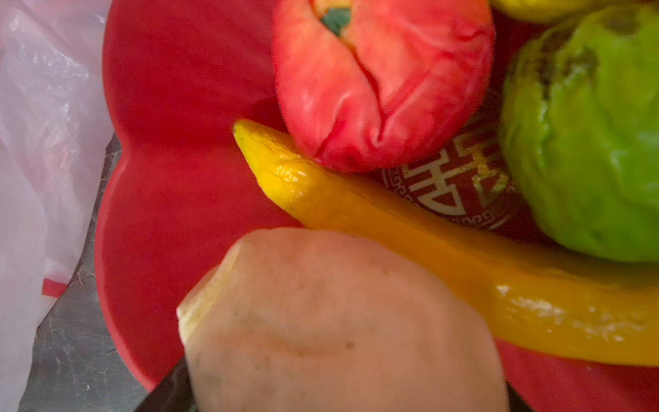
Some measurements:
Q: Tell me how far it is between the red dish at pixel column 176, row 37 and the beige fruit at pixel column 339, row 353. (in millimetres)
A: 115 mm
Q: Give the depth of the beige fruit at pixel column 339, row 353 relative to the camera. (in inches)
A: 2.6 in
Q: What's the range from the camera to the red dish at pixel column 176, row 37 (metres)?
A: 0.117 m
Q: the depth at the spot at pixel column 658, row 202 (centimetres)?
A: 7.4 cm
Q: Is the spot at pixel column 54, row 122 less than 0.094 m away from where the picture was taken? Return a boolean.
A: false
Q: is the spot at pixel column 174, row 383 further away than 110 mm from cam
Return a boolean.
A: false
